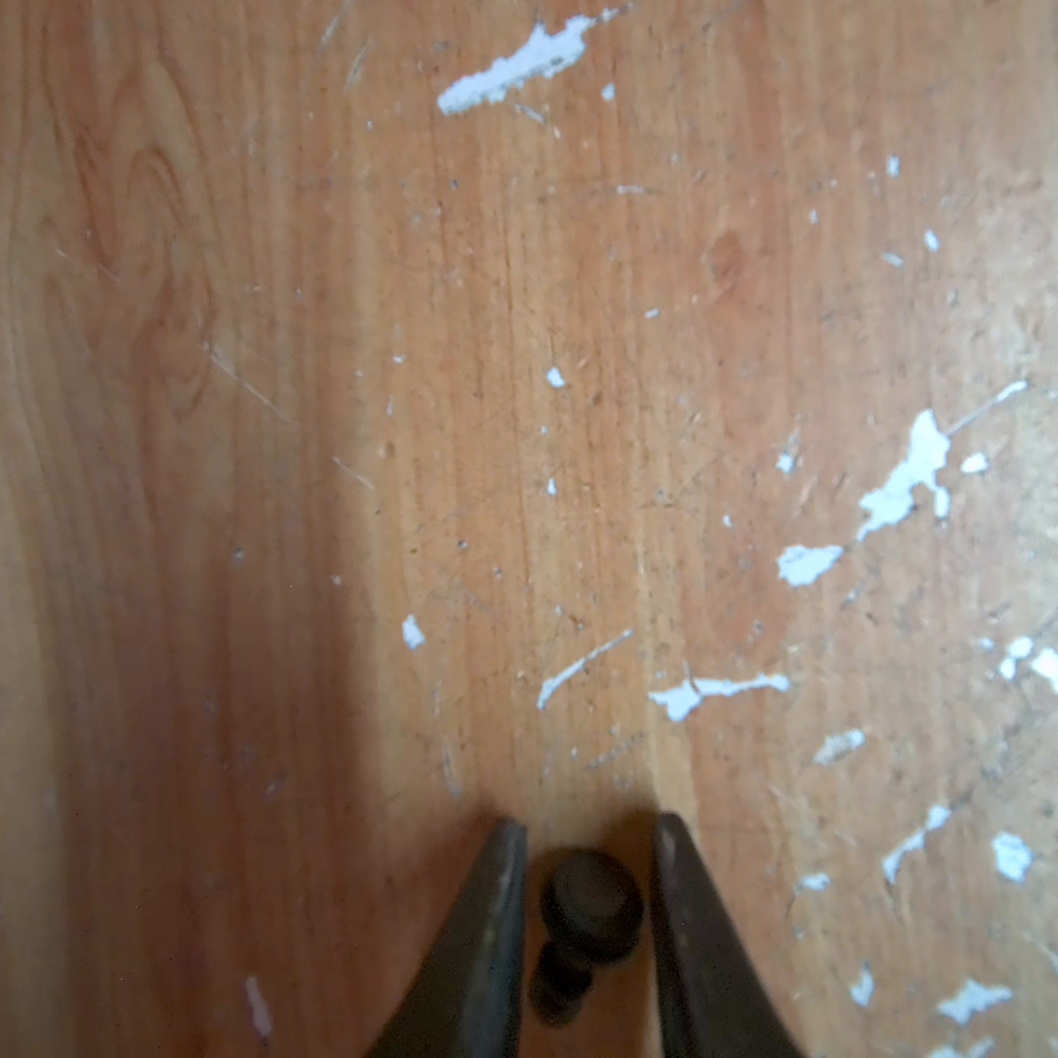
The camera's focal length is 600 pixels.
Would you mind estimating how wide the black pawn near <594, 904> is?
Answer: 0.012 meters
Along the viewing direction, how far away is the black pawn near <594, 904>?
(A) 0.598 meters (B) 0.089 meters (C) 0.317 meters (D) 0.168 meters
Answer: (B)
